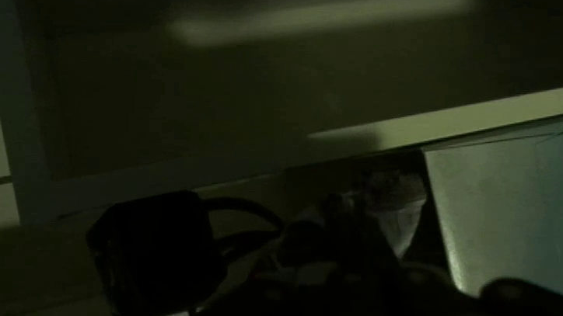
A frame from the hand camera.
The spot at pixel (498, 212) has a depth from the camera of 289 millimetres.
From the viewpoint of this photo, the spot at pixel (201, 32) is 636 millimetres away.
Measured from the camera, the spot at pixel (257, 39) sits behind the spot at pixel (9, 113) by 447 millimetres.
